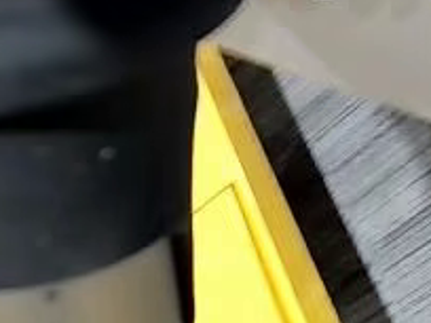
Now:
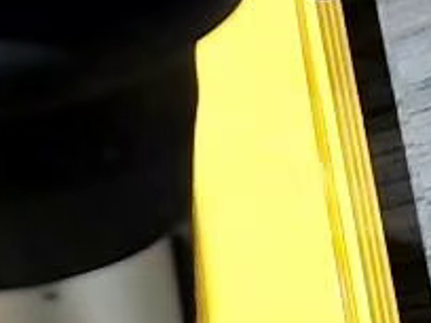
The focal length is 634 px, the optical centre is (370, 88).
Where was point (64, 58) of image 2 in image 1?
on the gripper
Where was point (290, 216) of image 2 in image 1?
out of view
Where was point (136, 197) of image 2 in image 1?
on the gripper
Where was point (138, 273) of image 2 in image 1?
on the gripper
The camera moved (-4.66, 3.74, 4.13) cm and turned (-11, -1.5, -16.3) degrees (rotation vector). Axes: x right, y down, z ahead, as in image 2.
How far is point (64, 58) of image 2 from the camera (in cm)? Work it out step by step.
In image 1: it moves with the camera, so can't triangulate
Depth by eye: about 5.1 cm
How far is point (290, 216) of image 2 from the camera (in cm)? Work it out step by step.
In image 1: out of view, so can't triangulate
Depth by eye: about 46.1 cm
